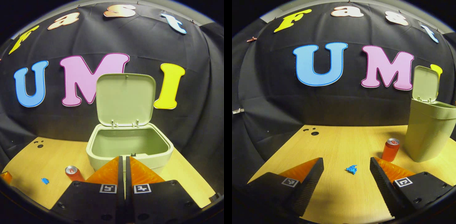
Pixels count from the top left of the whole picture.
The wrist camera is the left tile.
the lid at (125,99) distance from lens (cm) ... 31
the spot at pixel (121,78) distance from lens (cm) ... 29
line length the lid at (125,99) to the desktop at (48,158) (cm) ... 59
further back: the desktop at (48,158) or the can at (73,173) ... desktop
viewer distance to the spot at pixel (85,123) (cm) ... 56
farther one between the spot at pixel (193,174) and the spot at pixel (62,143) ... spot at pixel (62,143)
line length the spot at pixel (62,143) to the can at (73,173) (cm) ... 42
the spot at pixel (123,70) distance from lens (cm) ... 42
